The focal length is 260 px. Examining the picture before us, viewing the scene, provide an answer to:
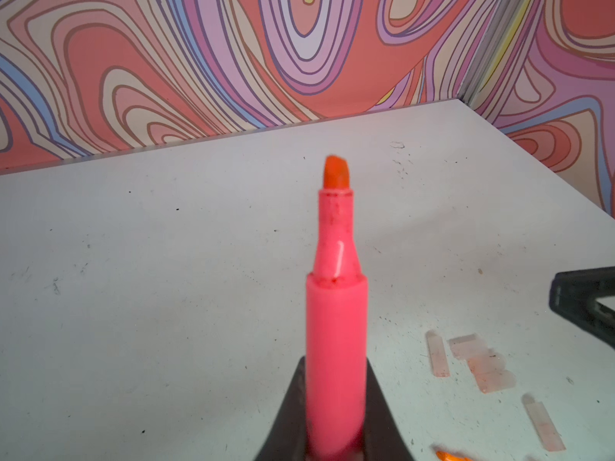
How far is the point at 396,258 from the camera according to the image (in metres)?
0.345

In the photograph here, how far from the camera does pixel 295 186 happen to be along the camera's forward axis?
1.375 ft

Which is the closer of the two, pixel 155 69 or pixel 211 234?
pixel 211 234

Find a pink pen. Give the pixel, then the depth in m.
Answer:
(337, 311), 0.056 m

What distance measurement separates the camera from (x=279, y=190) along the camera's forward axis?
41.2 cm

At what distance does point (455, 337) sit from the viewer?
0.938 feet

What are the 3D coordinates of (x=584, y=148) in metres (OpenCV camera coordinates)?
(0.554, -0.155, 0.464)

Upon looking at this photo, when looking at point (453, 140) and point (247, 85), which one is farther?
point (453, 140)

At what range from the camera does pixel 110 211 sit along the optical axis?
1.234 ft

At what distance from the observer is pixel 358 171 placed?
0.446 metres

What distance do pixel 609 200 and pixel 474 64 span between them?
412mm

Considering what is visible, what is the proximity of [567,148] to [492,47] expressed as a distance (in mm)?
283

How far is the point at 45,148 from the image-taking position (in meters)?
0.435

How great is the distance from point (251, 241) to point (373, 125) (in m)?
0.357

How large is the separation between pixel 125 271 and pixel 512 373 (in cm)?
44.7

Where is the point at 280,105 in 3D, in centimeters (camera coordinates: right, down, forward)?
(-5.2, -23.4, 51.7)

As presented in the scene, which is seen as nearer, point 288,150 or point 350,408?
point 350,408

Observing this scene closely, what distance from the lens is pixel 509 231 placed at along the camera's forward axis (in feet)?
1.244
